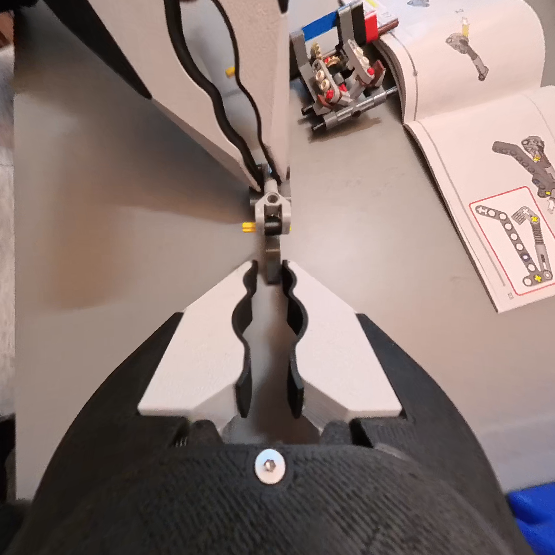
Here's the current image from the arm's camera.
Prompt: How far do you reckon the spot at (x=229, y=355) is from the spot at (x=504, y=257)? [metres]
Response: It comes to 0.174 metres.

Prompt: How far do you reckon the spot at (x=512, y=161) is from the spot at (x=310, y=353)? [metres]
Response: It comes to 0.196 metres.

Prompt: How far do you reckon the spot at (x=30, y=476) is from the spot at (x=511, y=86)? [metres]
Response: It comes to 0.375 metres.

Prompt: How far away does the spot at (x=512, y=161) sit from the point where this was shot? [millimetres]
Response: The spot at (x=512, y=161) sits about 174 millimetres away.

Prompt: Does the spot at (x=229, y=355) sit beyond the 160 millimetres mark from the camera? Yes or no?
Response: No

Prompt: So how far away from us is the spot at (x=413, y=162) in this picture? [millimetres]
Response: The spot at (x=413, y=162) sits about 178 millimetres away.

